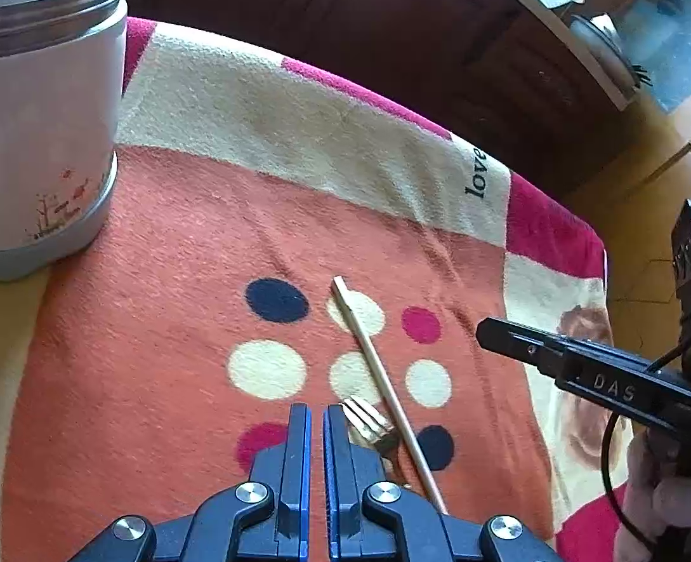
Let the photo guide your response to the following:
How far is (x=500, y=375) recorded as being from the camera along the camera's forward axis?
280 millimetres

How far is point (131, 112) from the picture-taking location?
7.95 inches

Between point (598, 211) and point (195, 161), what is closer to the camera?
point (195, 161)

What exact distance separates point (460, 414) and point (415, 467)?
0.06 metres

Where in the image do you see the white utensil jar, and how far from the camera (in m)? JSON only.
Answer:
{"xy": [16, 151], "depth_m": 0.094}

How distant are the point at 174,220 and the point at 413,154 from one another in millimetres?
193

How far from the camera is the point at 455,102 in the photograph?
3.155 feet

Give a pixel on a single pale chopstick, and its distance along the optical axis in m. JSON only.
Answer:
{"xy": [384, 380], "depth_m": 0.216}

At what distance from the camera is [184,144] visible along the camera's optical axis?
0.717 ft

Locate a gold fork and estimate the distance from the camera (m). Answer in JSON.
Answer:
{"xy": [371, 427], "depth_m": 0.196}

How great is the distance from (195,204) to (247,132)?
6.5cm

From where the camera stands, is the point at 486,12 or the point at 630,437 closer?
the point at 630,437

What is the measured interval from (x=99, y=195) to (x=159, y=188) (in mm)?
51

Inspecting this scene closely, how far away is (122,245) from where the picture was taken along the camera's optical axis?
0.18 metres

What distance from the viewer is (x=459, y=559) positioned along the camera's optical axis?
6.1cm

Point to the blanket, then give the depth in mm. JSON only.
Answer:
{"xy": [168, 265], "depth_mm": 184}

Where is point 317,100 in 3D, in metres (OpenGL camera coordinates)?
(-0.018, 0.131, -0.262)

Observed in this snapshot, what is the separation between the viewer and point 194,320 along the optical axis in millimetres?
177

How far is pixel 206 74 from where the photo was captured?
0.22 meters

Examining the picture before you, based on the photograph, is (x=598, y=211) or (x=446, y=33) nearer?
(x=446, y=33)

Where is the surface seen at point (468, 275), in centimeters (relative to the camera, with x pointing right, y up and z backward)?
(10.3, 0.6, -31.7)
